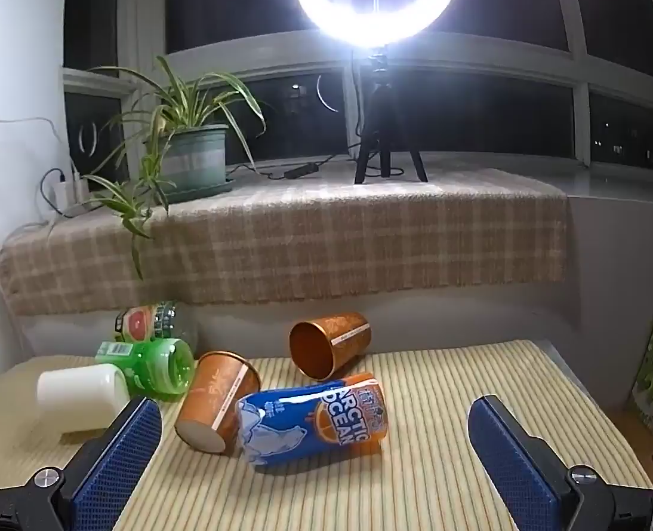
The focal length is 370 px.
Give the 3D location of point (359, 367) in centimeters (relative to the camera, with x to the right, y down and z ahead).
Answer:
(4.0, 12.2, 43.1)

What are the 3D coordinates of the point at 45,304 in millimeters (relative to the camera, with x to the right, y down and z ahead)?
(-477, 57, 487)

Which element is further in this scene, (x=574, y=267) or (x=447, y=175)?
(x=447, y=175)

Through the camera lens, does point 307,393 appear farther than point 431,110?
No

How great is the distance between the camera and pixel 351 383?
304mm

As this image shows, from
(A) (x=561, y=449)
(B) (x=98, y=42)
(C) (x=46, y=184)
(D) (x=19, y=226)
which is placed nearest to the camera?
(A) (x=561, y=449)

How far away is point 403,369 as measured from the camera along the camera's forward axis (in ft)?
1.381

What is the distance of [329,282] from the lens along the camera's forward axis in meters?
0.473

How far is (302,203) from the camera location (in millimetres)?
443

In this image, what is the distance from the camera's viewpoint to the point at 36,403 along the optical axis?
0.354 metres

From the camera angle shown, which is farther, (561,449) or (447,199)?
(447,199)

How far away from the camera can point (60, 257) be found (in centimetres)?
45.9

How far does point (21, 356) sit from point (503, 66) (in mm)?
1597

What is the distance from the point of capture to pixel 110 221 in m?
0.474

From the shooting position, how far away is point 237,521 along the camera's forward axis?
231 mm

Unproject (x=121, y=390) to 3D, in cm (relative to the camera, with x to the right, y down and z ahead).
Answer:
(-22.3, 13.3, 33.7)

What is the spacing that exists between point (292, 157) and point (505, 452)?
1.202 metres

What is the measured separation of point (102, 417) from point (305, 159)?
3.340 ft

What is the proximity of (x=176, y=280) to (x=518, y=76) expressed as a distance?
1296 millimetres

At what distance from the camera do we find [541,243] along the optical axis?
0.447 m

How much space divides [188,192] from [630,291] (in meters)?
0.769

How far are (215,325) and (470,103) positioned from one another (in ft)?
3.673

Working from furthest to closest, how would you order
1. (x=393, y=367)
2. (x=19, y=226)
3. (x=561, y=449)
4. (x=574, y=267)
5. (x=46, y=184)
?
(x=46, y=184)
(x=19, y=226)
(x=574, y=267)
(x=393, y=367)
(x=561, y=449)
